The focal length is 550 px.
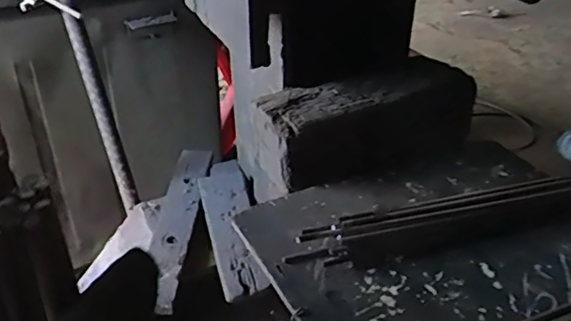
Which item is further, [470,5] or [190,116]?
[470,5]

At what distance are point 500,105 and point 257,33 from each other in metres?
1.265

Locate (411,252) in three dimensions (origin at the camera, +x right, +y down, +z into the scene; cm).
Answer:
(10.8, 7.9, 47.0)

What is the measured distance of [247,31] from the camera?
40.7cm

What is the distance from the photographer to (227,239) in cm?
65.3

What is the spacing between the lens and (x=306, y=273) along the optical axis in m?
0.442

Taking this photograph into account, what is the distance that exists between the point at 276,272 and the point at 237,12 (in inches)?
8.04

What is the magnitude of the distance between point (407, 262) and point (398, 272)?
0.016m

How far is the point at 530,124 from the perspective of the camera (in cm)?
140.0

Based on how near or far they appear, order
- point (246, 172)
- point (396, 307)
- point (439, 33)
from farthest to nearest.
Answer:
point (439, 33)
point (246, 172)
point (396, 307)

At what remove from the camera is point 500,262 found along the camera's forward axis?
0.469 m

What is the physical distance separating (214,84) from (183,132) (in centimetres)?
9.3

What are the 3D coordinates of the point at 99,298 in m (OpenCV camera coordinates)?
(-0.072, 0.054, 0.213)

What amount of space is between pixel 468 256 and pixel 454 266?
1.9 centimetres

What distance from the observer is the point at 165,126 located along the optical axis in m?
0.878

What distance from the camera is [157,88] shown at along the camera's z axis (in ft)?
2.839

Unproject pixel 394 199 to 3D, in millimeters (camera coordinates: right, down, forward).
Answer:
(106, 37, 529)

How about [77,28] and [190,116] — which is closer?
[77,28]

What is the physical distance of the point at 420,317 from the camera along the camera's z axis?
41.7cm

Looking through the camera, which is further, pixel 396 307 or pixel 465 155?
pixel 465 155

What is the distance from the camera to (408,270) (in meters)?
0.453

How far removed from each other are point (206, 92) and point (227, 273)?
34.5 centimetres

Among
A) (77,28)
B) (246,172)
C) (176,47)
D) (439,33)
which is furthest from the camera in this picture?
(439,33)
